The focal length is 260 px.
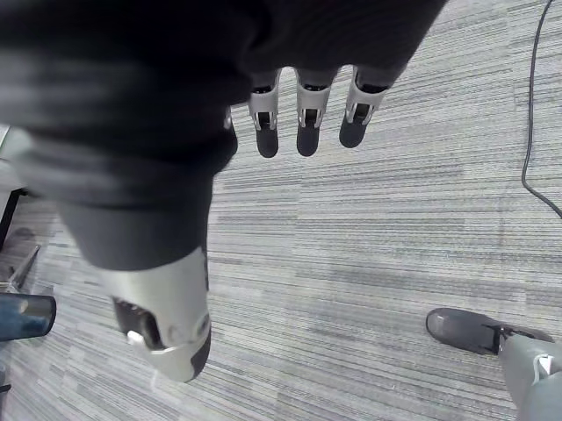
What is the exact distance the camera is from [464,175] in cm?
55.5

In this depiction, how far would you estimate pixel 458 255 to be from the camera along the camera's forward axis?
1.711 feet

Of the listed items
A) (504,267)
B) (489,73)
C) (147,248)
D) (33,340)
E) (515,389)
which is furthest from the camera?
(33,340)

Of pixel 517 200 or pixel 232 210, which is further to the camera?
pixel 232 210

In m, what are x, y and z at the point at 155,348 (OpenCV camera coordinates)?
(-0.029, 0.032, 0.066)

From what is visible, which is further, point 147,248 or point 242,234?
point 242,234

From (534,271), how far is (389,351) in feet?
0.957

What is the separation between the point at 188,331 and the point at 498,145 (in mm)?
695

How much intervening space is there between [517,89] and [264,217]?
0.637m

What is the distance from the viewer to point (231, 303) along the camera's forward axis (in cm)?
75.6

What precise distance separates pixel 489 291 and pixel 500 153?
277 mm

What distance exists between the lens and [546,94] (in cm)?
52.3

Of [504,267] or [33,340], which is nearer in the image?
[504,267]

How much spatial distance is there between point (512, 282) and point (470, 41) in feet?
1.810

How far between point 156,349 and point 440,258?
1.943 ft

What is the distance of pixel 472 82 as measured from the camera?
1.954 ft

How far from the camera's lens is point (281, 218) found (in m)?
0.748

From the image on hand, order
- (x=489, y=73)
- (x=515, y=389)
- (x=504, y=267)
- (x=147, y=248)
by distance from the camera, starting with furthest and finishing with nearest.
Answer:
1. (x=489, y=73)
2. (x=504, y=267)
3. (x=515, y=389)
4. (x=147, y=248)

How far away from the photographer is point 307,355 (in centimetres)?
60.5

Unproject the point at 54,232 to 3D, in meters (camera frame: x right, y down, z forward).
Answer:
(-1.268, 0.081, 1.540)

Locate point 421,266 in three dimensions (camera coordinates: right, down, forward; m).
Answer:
(0.302, 0.096, 0.545)

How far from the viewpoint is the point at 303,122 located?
0.504 ft

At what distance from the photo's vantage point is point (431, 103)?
2.057 feet
